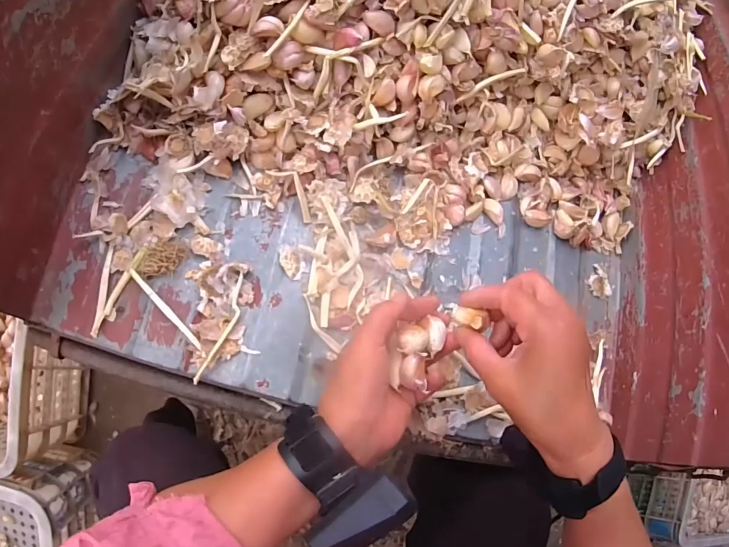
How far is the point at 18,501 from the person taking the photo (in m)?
0.360

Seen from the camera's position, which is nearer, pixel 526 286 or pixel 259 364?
pixel 526 286

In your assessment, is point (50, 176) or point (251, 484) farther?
point (50, 176)

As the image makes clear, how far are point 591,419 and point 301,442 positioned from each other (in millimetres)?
184

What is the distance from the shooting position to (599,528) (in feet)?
0.820

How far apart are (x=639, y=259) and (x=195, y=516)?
51.0 cm

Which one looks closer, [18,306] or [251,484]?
[251,484]

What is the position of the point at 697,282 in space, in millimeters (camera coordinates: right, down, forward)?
(336, 6, 366)

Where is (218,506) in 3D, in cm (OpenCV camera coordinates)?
(-9.0, 14.3, 24.2)

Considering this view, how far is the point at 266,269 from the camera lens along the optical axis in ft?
1.229

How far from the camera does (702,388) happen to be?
12.71 inches

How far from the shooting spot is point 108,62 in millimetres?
330

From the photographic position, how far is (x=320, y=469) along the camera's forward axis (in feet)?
0.848

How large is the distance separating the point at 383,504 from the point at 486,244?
29.1 centimetres

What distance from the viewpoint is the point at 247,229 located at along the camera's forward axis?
15.07 inches

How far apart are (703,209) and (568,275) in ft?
0.578

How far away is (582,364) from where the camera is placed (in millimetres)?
250

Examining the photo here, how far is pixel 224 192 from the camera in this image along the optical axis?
0.387 meters

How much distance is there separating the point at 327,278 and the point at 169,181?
16.1 centimetres

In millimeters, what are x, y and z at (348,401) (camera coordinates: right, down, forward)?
(-10, 81, 280)

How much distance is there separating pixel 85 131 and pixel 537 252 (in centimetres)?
46.5
